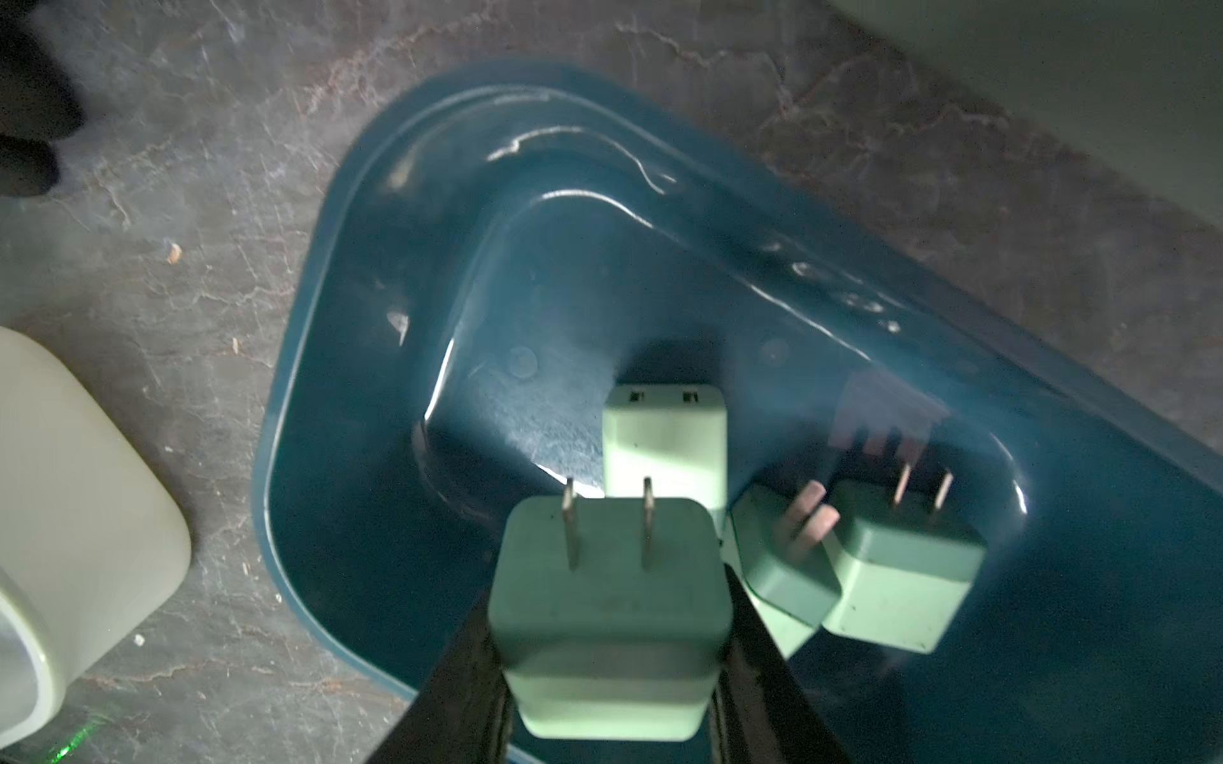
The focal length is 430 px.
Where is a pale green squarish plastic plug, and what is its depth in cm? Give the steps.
Position in the image: (606, 568)
Edge pixels: (488, 608), (730, 629)
Size in pixels = sqrt((730 - 488)^2 + (629 - 608)^2) = 243 px
Real size ≈ 4.2 cm
Distance = focal length * real size / size in pixels = 430 * 4.2 / 243 = 7.4 cm
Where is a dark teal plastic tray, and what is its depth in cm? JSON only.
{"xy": [298, 463], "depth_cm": 13.4}
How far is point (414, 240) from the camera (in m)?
0.13
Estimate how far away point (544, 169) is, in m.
0.14
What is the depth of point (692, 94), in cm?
13.8
